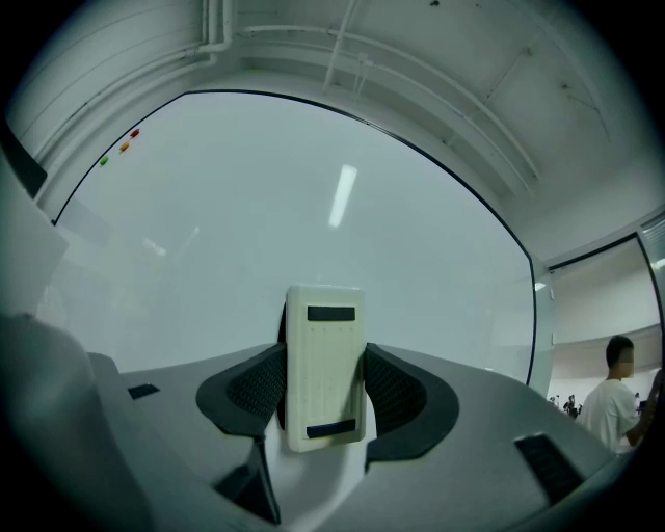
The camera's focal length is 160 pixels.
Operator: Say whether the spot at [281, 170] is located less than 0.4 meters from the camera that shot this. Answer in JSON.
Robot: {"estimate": true}
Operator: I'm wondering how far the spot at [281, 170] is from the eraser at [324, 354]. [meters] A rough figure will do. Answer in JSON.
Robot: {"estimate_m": 0.19}
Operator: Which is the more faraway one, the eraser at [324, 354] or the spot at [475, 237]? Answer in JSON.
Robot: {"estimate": "spot at [475, 237]"}
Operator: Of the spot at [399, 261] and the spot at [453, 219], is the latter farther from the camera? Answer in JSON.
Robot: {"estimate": true}
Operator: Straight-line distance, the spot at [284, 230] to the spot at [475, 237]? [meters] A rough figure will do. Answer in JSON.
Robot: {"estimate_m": 0.29}
